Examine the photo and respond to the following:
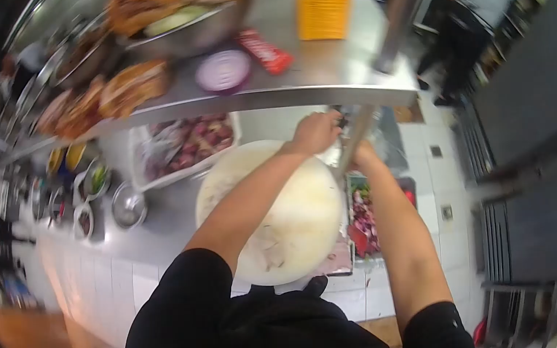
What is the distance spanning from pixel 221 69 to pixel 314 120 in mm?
297

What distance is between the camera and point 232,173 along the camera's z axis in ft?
1.81

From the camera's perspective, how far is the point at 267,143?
58.6cm

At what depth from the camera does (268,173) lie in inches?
15.93

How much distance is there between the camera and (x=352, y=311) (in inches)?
47.15

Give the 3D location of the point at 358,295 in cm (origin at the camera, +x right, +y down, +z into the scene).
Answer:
(47.7, 75.5, 117.7)

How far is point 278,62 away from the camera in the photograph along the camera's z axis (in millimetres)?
200

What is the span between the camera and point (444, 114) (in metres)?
1.51

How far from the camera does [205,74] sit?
0.19 m

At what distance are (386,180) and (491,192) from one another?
1.38 meters

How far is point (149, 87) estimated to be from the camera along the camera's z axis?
0.653 feet

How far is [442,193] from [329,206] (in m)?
1.44

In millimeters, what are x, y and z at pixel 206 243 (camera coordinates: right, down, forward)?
(-113, 107, 325)

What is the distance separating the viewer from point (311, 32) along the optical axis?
0.671ft

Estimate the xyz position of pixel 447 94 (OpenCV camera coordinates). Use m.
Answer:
(1.440, -0.679, 1.426)

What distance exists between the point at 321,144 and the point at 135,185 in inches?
22.37
